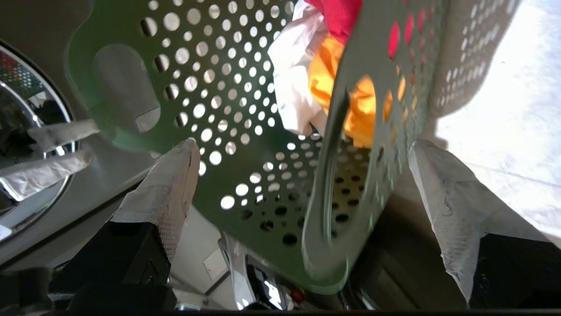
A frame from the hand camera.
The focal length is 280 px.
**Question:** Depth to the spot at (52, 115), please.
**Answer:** Close to 691 millimeters.

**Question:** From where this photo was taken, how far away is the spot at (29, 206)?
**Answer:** Its depth is about 727 millimeters.

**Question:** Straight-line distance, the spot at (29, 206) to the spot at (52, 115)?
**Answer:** Roughly 251 millimeters in a straight line.

